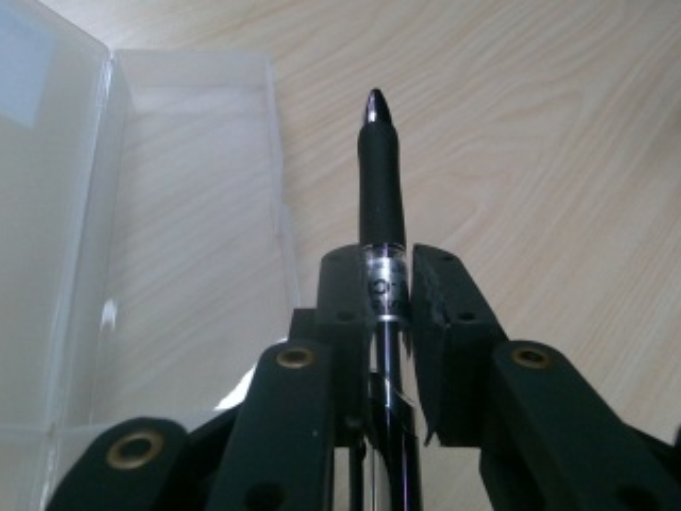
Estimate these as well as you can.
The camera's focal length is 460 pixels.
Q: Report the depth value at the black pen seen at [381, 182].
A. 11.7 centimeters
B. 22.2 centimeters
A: A
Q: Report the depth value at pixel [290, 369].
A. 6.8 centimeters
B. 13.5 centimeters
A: A
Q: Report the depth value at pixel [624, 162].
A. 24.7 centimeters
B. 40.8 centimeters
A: A
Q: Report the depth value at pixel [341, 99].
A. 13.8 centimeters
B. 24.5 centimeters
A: B
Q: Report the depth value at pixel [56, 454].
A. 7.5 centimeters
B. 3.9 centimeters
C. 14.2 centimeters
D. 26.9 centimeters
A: C
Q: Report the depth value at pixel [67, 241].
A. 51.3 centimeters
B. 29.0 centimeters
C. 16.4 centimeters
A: C
